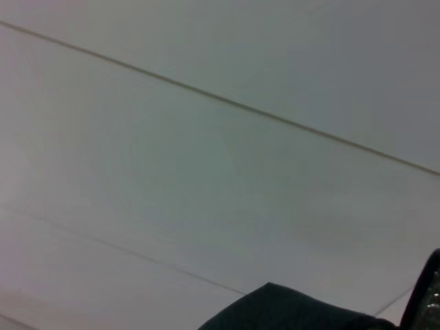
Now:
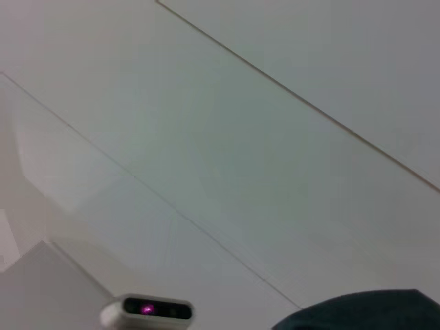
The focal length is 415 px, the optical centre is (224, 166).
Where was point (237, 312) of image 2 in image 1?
[186, 317]
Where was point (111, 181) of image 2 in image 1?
[1, 226]
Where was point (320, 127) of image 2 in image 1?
[191, 103]
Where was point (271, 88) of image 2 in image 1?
[124, 74]
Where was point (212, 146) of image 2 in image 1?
[90, 157]
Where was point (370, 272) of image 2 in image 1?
[294, 237]
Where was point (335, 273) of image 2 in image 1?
[262, 249]
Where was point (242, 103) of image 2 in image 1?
[101, 100]
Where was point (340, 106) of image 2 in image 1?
[203, 75]
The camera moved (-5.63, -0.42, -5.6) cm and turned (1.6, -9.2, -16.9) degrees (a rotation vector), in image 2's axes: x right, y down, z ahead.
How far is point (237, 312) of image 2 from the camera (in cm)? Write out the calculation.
Match in image 1: (186, 317)
Lens distortion: small
With the camera's turn undone = (186, 317) rotated by (-1.6, 9.2, 16.9) degrees = (208, 321)
Parallax in x = 208 - 237 = -29 px
Pixels from centre = 208 - 224 = -16 px
Depth = (focal length * move right - pixels from centre * move ahead) / parallax = (415 * (-5.63) - (-16) * (-5.6)) / (-29) = (-2336.45 - 89.6) / (-29) = -2426.05 / (-29) = 83.7 cm
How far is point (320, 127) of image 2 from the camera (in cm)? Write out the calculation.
Match in image 1: (191, 103)
Lens distortion: small
With the camera's turn undone = (191, 103) rotated by (-1.6, 9.2, 16.9) degrees = (275, 117)
Parallax in x = 275 - 320 = -45 px
Pixels from centre = 275 - 224 = 51 px
Depth = (focal length * move right - pixels from centre * move ahead) / parallax = (415 * (-5.63) - 51 * (-5.6)) / (-45) = (-2336.45 - (-285.6)) / (-45) = -2050.85 / (-45) = 45.6 cm
